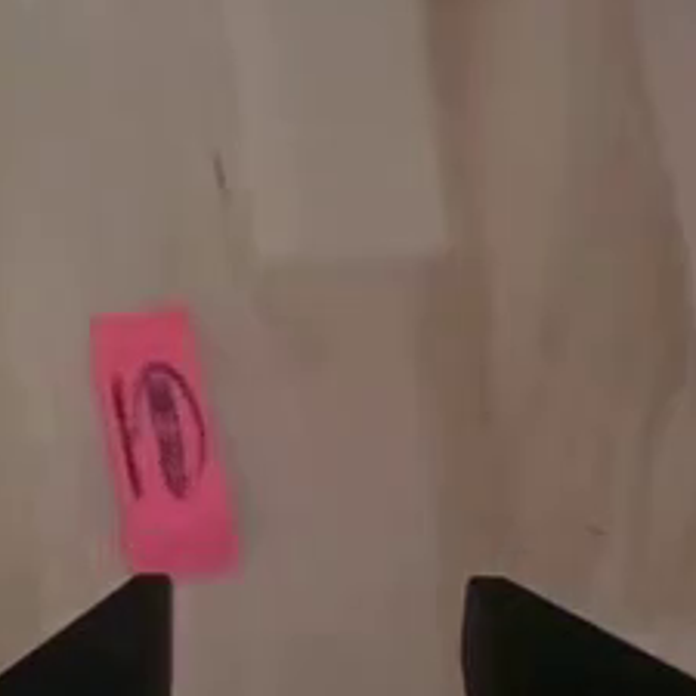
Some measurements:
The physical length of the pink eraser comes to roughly 5 cm.
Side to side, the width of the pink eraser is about 2 cm.
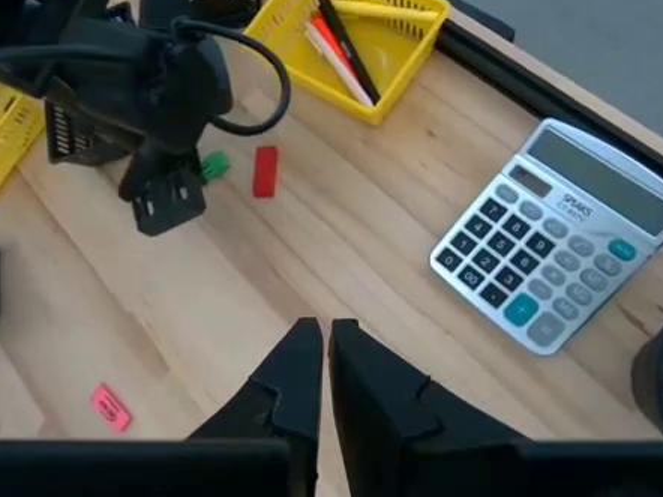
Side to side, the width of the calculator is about 15 cm.
